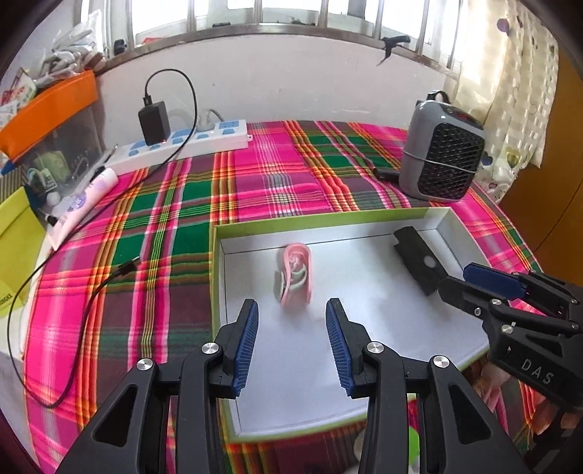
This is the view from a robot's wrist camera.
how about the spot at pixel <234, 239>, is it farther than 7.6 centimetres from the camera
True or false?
True.
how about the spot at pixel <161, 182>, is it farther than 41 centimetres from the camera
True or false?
False.
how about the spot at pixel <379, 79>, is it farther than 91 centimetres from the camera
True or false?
False.
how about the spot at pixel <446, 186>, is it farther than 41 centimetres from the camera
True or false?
False.
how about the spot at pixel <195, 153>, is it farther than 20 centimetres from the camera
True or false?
True.
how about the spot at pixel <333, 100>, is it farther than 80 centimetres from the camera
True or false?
False.
